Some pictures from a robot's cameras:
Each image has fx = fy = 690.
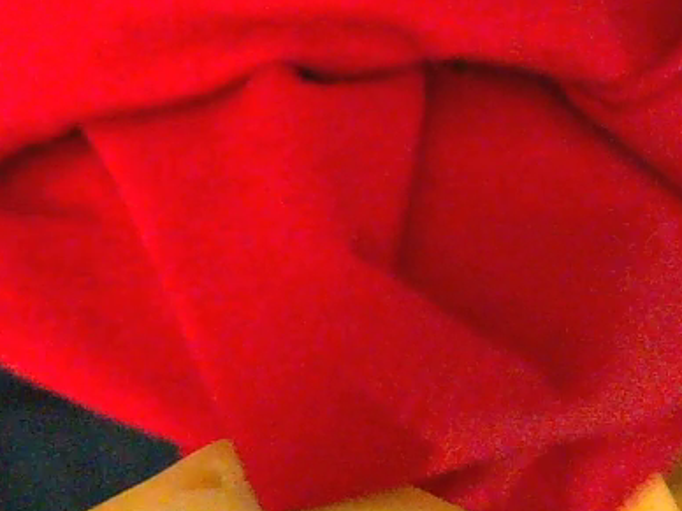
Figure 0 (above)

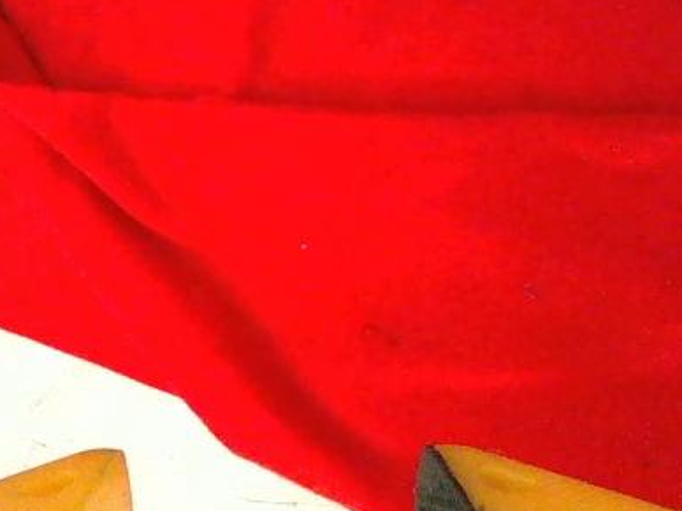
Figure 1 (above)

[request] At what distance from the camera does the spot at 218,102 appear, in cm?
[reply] 19.1 cm.
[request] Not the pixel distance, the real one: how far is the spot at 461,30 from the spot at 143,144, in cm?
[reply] 10.2 cm.
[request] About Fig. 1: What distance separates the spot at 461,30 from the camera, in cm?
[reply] 15.8 cm.
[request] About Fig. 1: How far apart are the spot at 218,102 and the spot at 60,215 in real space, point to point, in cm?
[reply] 7.9 cm.
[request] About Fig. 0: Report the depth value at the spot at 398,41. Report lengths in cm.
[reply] 9.7 cm.
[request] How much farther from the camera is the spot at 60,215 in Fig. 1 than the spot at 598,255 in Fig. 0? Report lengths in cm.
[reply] 12.8 cm.
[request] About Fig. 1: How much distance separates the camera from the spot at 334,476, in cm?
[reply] 19.8 cm.
